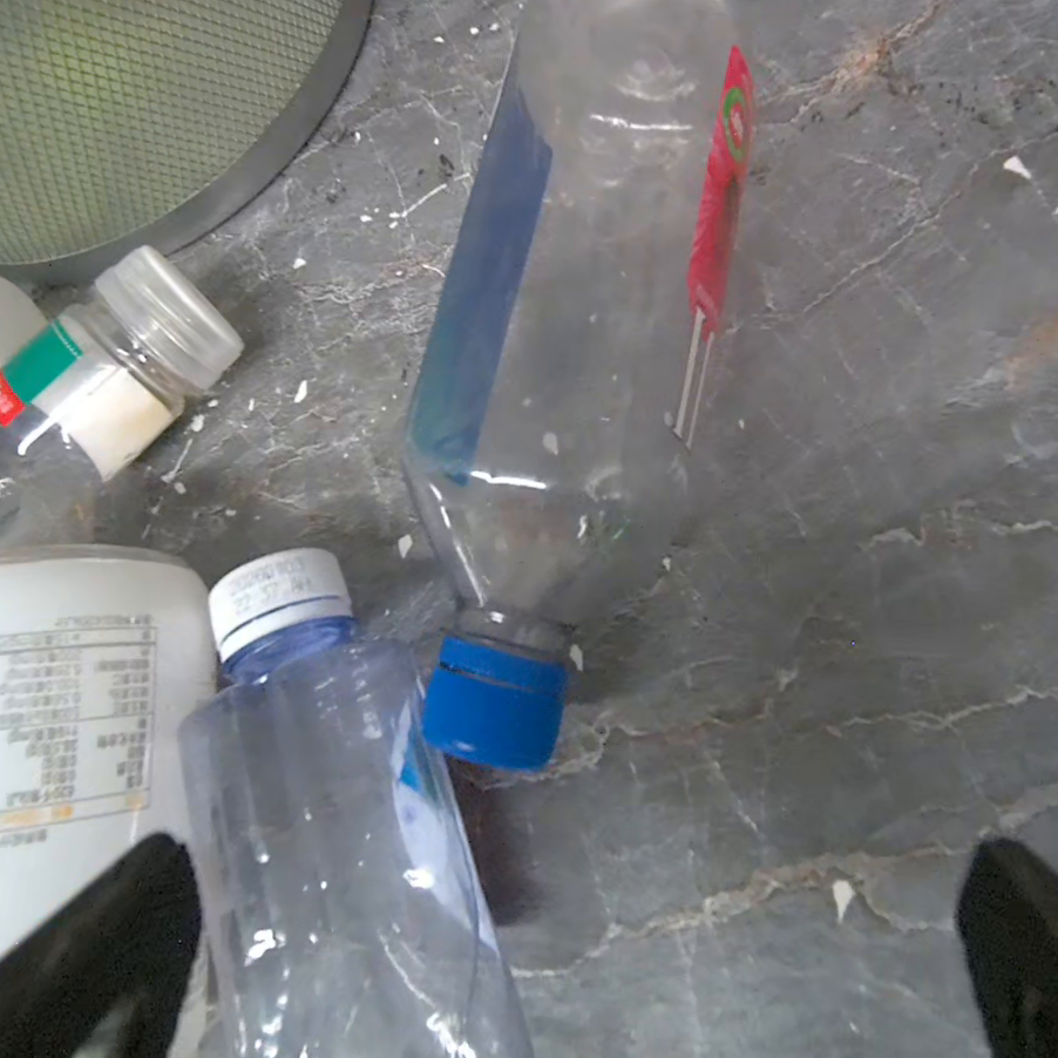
Would the blue cap seen at (495, 697) have to move leftward in the image to sit directly above or below the white cap seen at (284, 589)?
A) yes
B) no
Answer:
A
If a vertical line swept across the image from right to left, which would it hit last: the blue cap seen at (495, 697) or the white cap seen at (284, 589)?
A) the white cap
B) the blue cap
Answer:
A
